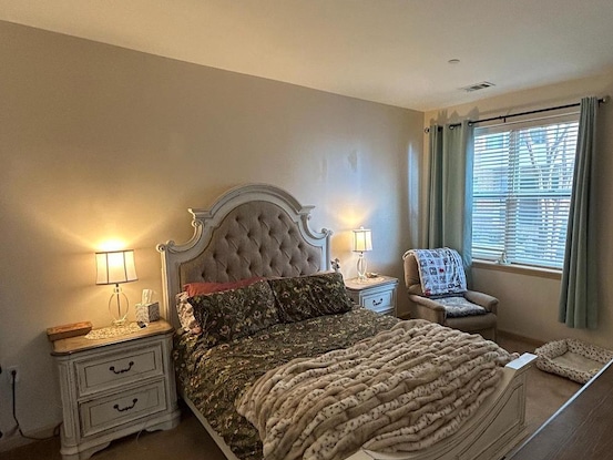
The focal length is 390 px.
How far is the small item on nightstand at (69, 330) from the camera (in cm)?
243.0
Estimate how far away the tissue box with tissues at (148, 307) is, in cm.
268.8
